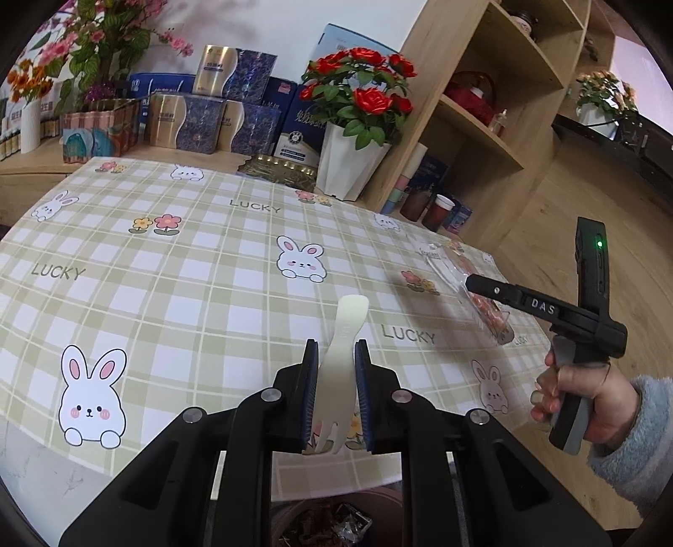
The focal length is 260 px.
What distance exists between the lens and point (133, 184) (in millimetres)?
338

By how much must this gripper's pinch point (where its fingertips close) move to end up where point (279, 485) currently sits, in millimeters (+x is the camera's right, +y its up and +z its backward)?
(-42, -120, -15)

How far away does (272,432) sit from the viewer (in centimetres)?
6.4

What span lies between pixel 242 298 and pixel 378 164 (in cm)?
53.7

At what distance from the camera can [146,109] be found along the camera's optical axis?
1.640ft

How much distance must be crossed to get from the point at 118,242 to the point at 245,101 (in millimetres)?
563

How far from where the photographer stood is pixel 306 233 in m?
0.42

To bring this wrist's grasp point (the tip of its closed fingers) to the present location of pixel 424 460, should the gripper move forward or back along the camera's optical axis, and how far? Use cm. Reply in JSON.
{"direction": "back", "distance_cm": 8.3}

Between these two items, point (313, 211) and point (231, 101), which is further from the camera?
point (231, 101)

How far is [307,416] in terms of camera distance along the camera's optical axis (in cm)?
7.1

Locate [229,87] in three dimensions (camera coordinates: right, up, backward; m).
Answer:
(-0.292, 0.533, -0.527)

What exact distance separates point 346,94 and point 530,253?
758 millimetres

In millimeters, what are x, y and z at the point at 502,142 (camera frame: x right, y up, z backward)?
(488, 398, -558)

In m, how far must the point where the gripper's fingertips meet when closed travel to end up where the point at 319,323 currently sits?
0.16

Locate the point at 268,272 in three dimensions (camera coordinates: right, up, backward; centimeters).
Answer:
(-8.3, 1.0, -31.9)

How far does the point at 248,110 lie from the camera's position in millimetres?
596

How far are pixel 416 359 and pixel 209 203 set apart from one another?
1.284 ft

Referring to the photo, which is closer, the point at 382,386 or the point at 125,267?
the point at 382,386

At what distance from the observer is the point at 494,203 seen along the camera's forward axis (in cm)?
74.5

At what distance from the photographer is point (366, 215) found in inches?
22.97

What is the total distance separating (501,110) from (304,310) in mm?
1035

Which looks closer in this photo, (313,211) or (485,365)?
(485,365)

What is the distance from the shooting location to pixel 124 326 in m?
0.18

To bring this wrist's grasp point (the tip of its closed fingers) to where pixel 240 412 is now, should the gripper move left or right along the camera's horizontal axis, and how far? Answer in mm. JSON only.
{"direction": "left", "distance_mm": 27}

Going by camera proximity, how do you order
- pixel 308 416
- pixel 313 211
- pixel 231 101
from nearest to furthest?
1. pixel 308 416
2. pixel 313 211
3. pixel 231 101

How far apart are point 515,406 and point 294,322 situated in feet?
1.18

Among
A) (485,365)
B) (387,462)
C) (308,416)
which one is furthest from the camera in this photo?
(485,365)
